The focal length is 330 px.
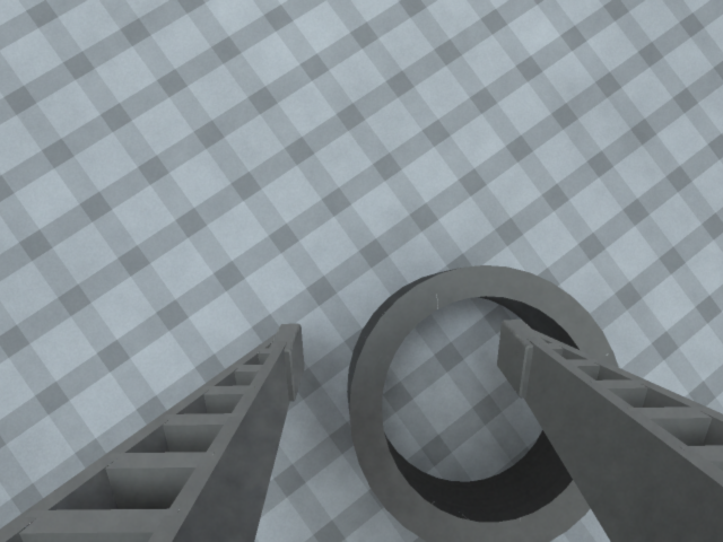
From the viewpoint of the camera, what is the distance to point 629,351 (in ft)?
0.472

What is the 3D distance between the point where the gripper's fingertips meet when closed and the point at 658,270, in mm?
126

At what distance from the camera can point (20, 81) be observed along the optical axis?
0.131 metres

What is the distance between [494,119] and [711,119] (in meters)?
0.105

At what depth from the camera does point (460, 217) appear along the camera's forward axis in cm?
14.2

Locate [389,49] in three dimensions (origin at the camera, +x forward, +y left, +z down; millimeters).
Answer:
(145, -12, -98)

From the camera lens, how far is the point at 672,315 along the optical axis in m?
0.147

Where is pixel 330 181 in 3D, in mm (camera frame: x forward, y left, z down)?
(139, 14, -38)

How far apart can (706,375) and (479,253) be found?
4.50 inches

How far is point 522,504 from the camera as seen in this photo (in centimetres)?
11.7

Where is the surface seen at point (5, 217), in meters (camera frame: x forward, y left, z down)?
(0.127, 0.142, -0.021)

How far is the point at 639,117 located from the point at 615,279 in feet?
0.250

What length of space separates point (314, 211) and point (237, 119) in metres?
0.051

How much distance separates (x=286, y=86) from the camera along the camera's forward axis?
0.140 metres

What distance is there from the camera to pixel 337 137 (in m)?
0.140

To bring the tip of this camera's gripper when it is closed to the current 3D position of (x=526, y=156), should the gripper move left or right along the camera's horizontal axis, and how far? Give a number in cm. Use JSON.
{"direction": "right", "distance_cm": 6.0}

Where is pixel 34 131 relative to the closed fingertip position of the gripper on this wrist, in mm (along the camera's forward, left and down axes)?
(16, 146, -82)

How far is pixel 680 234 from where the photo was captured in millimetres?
150

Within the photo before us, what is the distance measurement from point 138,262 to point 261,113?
80 millimetres

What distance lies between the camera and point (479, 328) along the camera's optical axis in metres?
0.139
